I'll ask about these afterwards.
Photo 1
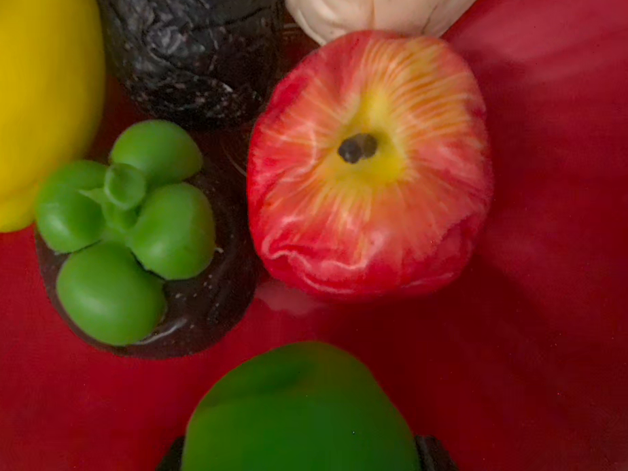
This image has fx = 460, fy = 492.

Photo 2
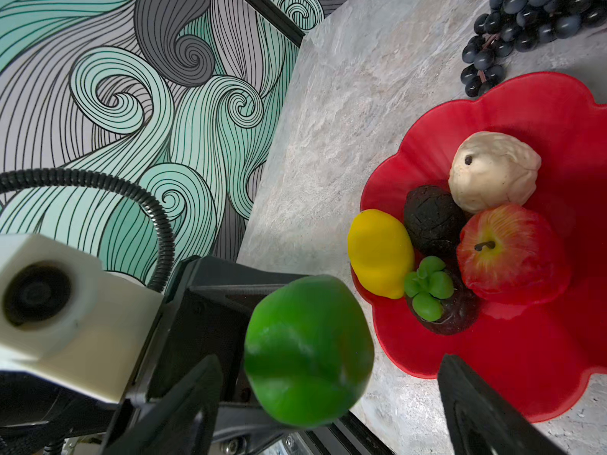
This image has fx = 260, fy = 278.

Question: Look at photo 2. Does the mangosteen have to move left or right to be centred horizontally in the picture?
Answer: left

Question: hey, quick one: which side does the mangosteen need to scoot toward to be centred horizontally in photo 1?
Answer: right

